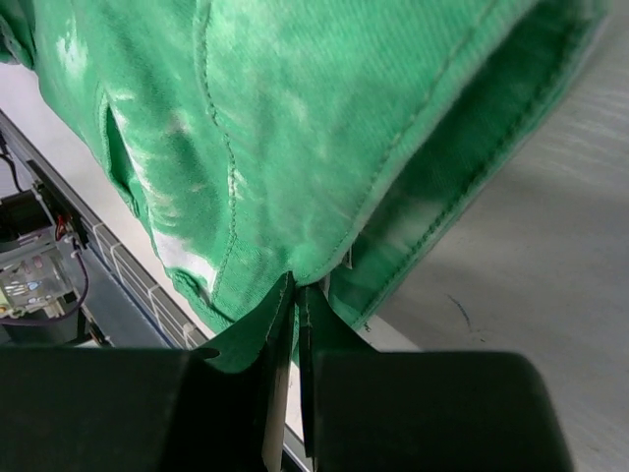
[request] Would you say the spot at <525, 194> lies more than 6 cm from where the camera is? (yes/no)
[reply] yes
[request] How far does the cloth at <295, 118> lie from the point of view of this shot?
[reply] 9.6 cm
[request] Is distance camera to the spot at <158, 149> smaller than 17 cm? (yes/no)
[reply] yes
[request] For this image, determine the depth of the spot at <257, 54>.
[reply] 9.1 cm
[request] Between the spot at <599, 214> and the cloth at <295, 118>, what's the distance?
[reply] 7.0 cm
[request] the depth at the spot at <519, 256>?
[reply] 9.3 cm
